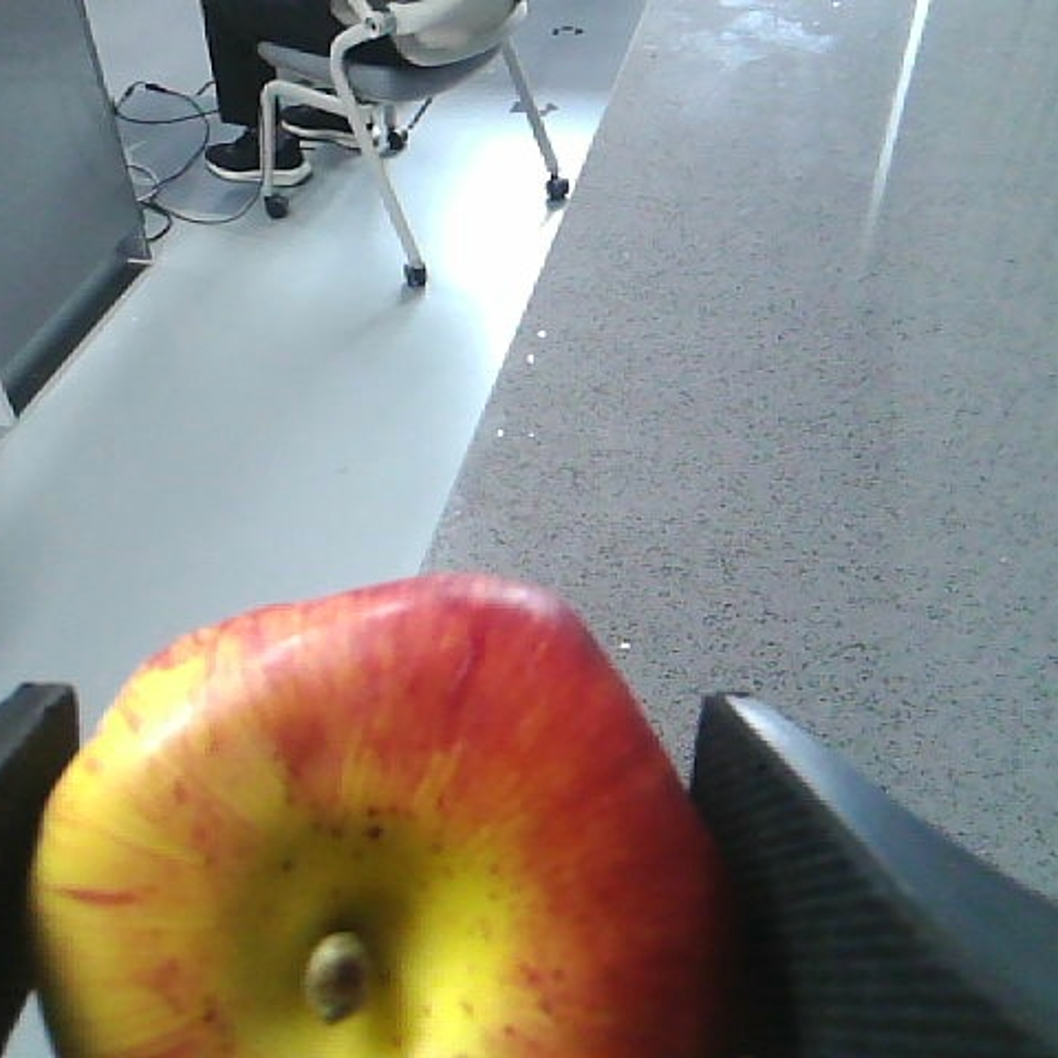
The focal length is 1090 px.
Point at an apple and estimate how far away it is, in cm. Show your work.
Position in the image: (375, 821)
Edge pixels: (45, 815), (697, 815)
Size in pixels = 697 - 45 = 652 px
Real size ≈ 6.1 cm
Distance = focal length · real size / size in pixels = 1090 · 6.1 / 652 = 10.2 cm
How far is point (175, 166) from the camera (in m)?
2.98
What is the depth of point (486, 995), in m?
0.09
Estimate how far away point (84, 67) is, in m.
2.26
